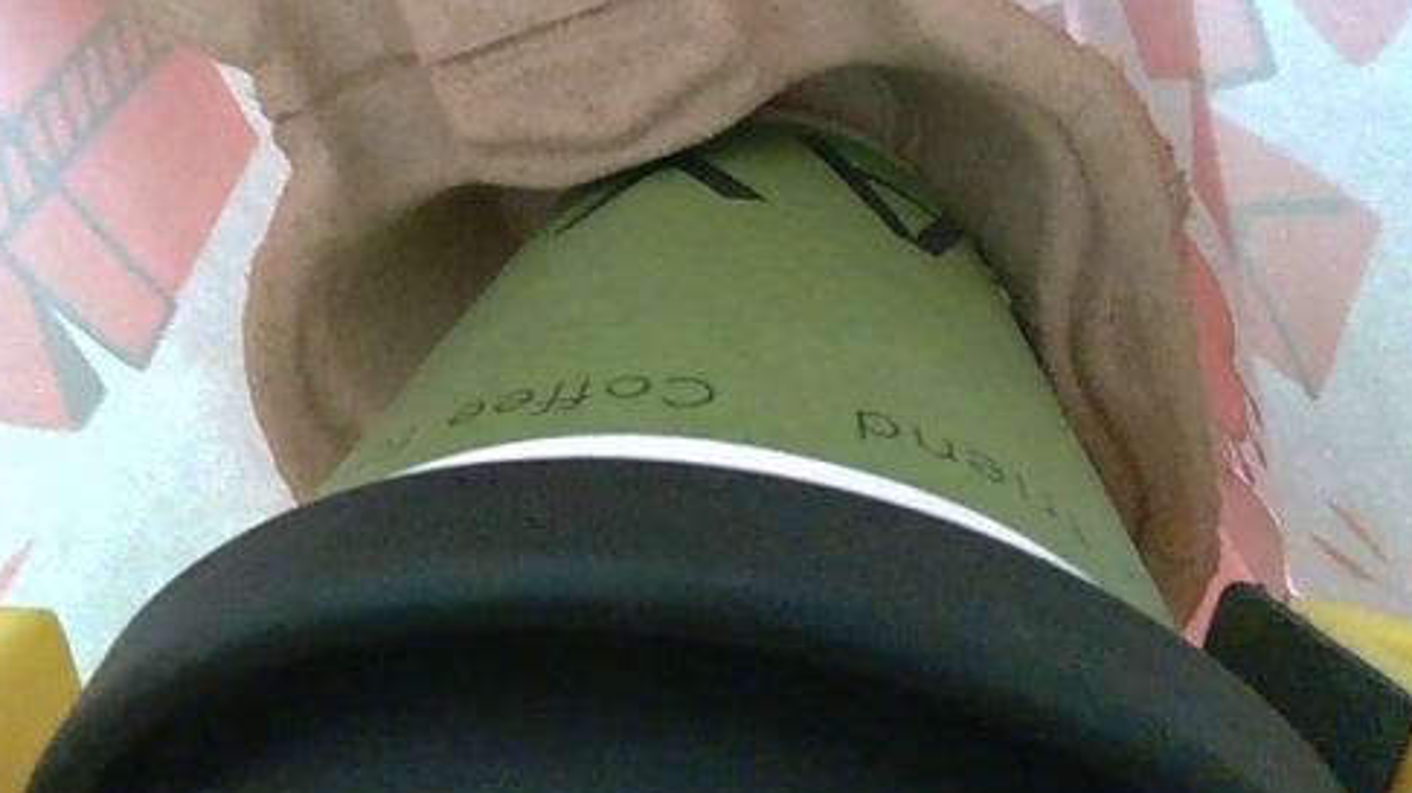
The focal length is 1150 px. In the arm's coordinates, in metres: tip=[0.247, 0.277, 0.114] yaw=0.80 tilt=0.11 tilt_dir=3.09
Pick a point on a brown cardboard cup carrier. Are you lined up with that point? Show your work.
Brown cardboard cup carrier: at (475, 13)
Spot straight below the gripper: (685, 218)
Gap right in the picture: about -0.025 m
Gap up in the picture: about 0.041 m
Picture right, in the arm's axes = (cos(yaw), sin(yaw)) = (cos(0.80), sin(0.80)) = (0.697, 0.717)
Picture up, in the arm's axes = (-sin(yaw), cos(yaw)) = (-0.717, 0.697)
Move = gap right * picture right + gap up * picture up = -0.025 * (0.697, 0.717) + 0.041 * (-0.717, 0.697) = (-0.047, 0.011) m
Target = tip + move = (0.247, 0.277) + (-0.047, 0.011) = (0.200, 0.288) m
Length of the move = sqrt((-0.047)^2 + 0.011^2) = 0.048 m
Lined up (within 0.02 m)? 0.048 >= 0.02, so no
